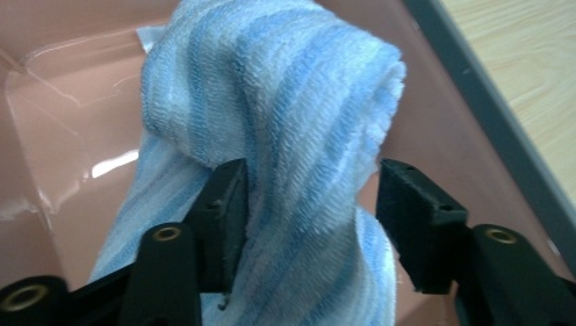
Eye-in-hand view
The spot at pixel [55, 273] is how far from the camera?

roughly 13.3 cm

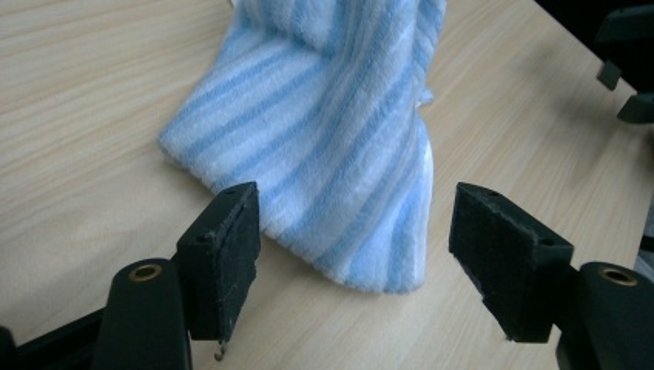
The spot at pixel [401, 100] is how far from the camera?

roughly 13.5 cm

